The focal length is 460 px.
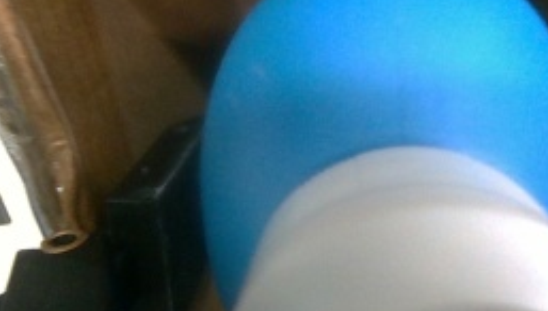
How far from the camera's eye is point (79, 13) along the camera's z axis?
0.256ft

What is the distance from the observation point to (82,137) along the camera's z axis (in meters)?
0.07

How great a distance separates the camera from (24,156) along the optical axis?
66 mm

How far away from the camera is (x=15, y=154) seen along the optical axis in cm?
6.6

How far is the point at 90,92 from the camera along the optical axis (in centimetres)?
7.6

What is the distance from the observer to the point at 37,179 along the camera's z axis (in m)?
0.07

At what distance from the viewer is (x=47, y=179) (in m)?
0.07

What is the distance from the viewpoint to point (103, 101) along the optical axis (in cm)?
7.6
